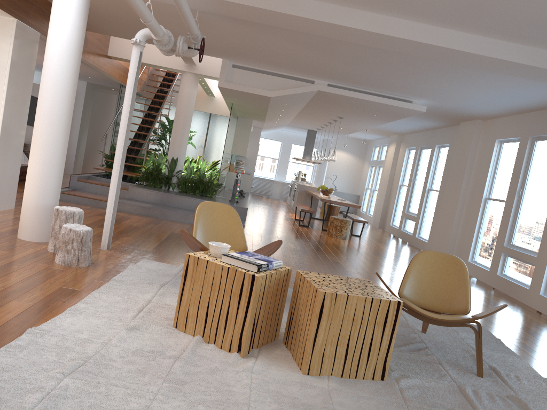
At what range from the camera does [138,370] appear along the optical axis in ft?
8.08

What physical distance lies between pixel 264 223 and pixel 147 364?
23.4 ft

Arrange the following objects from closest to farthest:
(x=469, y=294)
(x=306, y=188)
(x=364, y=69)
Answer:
(x=469, y=294), (x=364, y=69), (x=306, y=188)

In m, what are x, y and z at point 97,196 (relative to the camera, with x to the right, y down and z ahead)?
(-2.92, -0.14, 7.85)

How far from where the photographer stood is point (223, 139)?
1312 centimetres

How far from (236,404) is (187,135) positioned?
7089mm

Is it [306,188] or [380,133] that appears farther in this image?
[380,133]

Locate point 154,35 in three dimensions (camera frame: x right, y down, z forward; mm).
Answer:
(-1155, -1648, 4602)

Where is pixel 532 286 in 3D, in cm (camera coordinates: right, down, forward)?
(345, 109, 630)

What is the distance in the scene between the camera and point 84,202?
761cm

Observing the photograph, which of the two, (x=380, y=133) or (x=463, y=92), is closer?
(x=463, y=92)

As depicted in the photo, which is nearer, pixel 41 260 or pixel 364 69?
pixel 41 260

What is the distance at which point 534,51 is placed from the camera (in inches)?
182

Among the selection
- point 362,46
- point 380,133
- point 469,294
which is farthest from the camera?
point 380,133

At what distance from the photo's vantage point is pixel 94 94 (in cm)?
1300

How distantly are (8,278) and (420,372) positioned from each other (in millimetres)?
3011

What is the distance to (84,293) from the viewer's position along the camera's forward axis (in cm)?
348

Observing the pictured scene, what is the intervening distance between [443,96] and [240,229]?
4403 mm

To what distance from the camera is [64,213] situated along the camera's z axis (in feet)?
14.5

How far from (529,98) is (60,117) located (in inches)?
227

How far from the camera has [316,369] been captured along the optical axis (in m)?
2.81

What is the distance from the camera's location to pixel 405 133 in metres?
12.6

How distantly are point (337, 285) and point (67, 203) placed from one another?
18.9ft
